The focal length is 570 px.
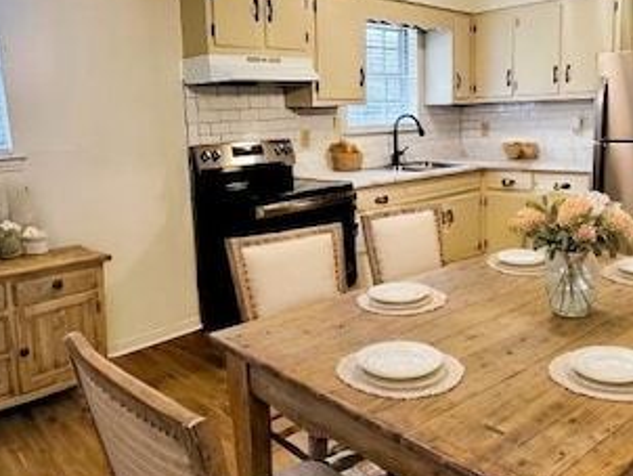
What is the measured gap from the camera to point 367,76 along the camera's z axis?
4476 mm

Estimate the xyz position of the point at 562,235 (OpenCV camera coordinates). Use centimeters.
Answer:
(68, -1, 156)

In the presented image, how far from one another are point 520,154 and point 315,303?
3533 mm

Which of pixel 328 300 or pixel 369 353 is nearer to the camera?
pixel 369 353

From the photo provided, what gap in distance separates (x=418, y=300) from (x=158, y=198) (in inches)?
83.0

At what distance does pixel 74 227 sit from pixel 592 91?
12.0 ft

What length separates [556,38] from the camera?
4.27 meters

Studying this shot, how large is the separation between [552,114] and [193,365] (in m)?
3.54

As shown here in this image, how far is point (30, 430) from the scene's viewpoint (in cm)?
259

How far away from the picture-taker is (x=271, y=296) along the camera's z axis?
77.7 inches

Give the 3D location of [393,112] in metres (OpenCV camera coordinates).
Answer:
(0.66, -1.09, 4.79)

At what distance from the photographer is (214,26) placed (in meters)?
3.14

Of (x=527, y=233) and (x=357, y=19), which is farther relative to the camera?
(x=357, y=19)

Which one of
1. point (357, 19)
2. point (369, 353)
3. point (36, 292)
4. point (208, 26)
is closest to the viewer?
point (369, 353)

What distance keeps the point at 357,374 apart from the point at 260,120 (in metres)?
2.71

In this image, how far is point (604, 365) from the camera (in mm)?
1277

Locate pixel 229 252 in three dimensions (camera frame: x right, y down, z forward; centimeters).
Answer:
(-29, 4, 195)

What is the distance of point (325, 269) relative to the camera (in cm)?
212

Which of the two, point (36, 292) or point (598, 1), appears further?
point (598, 1)

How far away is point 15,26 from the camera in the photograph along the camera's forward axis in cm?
277

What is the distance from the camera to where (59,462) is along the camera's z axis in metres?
2.35

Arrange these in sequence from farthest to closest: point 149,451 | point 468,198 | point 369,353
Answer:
point 468,198
point 369,353
point 149,451

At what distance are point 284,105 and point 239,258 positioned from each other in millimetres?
2179
